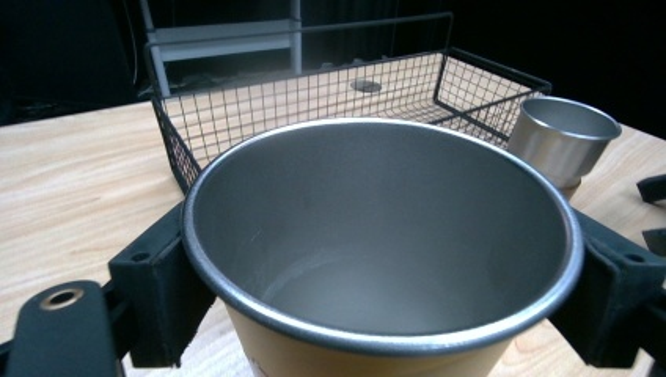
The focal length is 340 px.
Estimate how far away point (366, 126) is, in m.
0.102
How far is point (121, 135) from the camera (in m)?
0.372
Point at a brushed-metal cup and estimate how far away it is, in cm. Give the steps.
Location: (563, 134)
Endpoints: (522, 106), (596, 162)
Span in the image = √((596 − 522)² + (162 − 106)²) = 93 px
True span ≈ 7.7 cm
Distance from the camera = focal length × true span / span in the image = 340 × 7.7 / 93 = 28.2 cm
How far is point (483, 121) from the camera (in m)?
0.457
